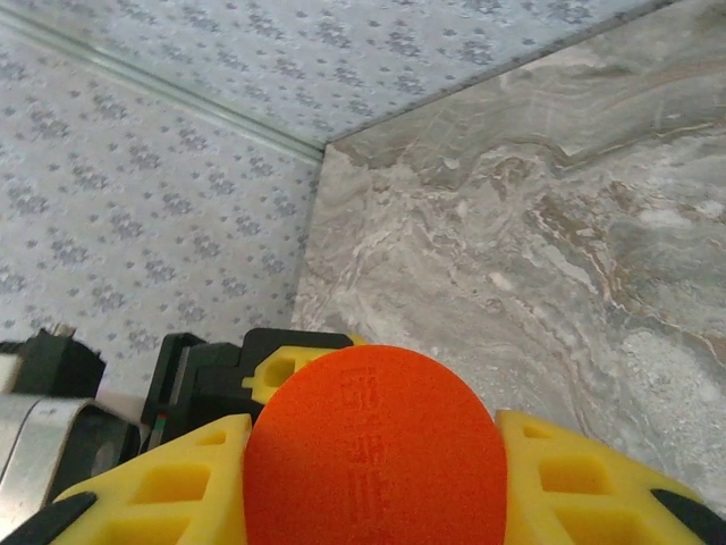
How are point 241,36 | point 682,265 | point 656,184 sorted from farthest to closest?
1. point 241,36
2. point 656,184
3. point 682,265

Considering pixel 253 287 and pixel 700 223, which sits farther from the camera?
pixel 253 287

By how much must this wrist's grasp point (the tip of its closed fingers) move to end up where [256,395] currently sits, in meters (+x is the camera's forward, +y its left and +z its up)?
(0.054, 0.037, -0.005)

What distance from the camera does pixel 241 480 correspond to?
0.226 ft

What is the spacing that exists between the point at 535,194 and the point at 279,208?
1.749 feet

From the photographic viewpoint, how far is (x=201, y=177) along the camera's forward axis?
773 millimetres

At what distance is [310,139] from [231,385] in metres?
0.78

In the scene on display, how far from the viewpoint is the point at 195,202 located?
76.8cm

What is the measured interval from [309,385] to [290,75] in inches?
25.99

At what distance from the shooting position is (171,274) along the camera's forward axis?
0.74 metres

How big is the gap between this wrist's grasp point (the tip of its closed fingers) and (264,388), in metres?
0.06

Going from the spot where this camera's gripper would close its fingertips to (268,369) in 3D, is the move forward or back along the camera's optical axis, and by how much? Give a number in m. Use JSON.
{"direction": "forward", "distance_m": 0.057}

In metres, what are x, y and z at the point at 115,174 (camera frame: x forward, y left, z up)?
(0.693, 0.393, 0.156)

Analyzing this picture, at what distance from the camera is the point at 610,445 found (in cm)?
34.9

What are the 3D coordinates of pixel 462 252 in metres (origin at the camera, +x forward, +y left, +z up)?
(0.517, -0.114, 0.024)

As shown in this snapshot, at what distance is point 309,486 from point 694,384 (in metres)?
0.35

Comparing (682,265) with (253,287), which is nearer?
(682,265)

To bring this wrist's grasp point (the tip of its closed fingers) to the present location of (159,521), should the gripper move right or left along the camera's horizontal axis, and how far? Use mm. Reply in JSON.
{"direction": "left", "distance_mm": 28}

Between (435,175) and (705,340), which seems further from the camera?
(435,175)

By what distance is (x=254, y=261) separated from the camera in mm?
833

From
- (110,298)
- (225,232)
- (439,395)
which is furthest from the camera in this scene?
(225,232)

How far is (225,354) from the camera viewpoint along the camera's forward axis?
0.513ft

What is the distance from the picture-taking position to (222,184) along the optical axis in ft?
2.61

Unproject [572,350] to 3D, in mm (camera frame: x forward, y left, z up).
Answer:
(390, -184, -68)

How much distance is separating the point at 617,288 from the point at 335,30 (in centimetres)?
42.5

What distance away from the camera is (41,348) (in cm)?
10.7

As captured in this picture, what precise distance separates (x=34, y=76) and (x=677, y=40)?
78.9 cm
